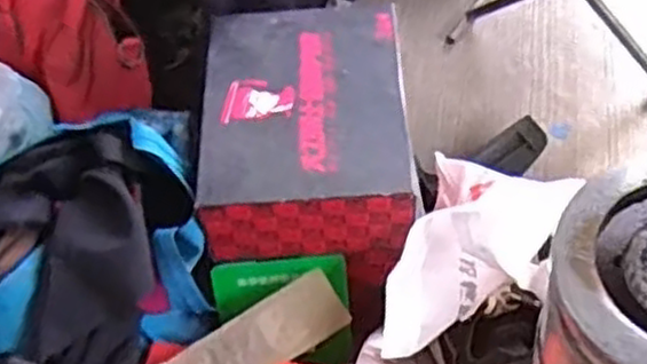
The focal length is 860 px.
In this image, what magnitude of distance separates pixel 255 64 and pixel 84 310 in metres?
0.24

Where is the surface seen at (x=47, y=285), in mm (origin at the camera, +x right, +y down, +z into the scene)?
(-206, 78, 645)

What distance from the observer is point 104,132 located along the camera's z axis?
2.227ft

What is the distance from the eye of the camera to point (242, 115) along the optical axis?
0.69 meters

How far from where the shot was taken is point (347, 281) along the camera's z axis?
28.38 inches

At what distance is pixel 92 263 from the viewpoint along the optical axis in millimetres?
648

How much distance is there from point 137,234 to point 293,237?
12.0cm

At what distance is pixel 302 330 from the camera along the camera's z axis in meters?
0.69

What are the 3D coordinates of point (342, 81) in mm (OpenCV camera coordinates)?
(16, -82, 697)

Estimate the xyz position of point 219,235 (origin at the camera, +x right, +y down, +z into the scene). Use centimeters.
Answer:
(-8.1, 4.1, 66.7)

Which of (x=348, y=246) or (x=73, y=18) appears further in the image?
(x=73, y=18)

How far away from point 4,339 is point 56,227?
0.09 m

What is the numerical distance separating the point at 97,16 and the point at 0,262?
317mm

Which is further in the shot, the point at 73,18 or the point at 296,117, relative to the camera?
the point at 73,18

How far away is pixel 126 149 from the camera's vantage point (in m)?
0.68

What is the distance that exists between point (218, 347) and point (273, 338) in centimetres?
4.3

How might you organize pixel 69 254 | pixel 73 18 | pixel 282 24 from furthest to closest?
1. pixel 73 18
2. pixel 282 24
3. pixel 69 254

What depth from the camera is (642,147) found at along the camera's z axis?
0.91m

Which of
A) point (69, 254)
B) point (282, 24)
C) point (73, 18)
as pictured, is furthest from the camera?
point (73, 18)

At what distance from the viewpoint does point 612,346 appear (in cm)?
16.0

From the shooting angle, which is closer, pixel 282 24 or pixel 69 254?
pixel 69 254

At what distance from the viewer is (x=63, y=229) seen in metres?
0.66

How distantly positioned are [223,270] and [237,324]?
0.05 metres
